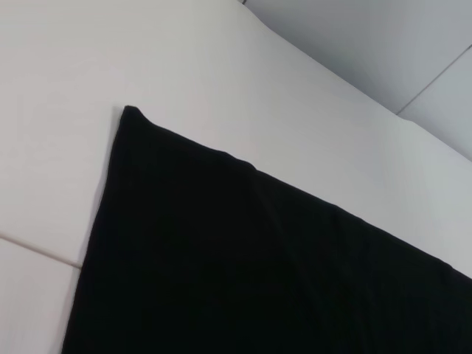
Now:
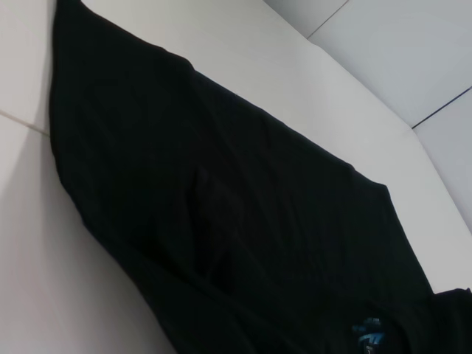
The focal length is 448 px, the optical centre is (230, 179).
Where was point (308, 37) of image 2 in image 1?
[398, 112]
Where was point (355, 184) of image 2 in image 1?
[453, 289]
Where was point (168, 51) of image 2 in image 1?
[233, 156]
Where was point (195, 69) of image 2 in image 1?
[261, 169]
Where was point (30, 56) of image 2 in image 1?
[84, 180]
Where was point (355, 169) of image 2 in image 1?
[454, 269]
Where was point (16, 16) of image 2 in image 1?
[77, 140]
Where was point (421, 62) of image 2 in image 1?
out of view
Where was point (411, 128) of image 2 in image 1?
out of view
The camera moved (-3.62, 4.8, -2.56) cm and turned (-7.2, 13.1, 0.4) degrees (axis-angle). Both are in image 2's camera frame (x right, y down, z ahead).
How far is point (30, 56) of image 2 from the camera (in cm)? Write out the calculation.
Match in image 1: (84, 180)
Lens distortion: small
With the camera's turn undone = (84, 180) rotated by (7.2, -13.1, -0.4) degrees = (-43, 122)
Disparity in x = -43 - 30 = -73 px
Pixels from centre = -43 - 230 = -273 px
Depth = (focal length · move right - pixels from centre · move ahead) / disparity = (448 · (-3.62) - (-273) · (-2.56)) / (-73) = (-1621.76 - 698.88) / (-73) = -2320.64 / (-73) = 31.8 cm
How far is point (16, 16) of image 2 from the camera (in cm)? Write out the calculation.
Match in image 1: (77, 140)
Lens distortion: small
With the camera's turn undone = (77, 140) rotated by (7.2, -13.1, -0.4) degrees = (-55, 76)
Disparity in x = -55 - 16 = -71 px
Pixels from centre = -55 - 230 = -285 px
Depth = (focal length · move right - pixels from centre · move ahead) / disparity = (448 · (-3.62) - (-285) · (-2.56)) / (-71) = (-1621.76 - 729.6) / (-71) = -2351.36 / (-71) = 33.1 cm
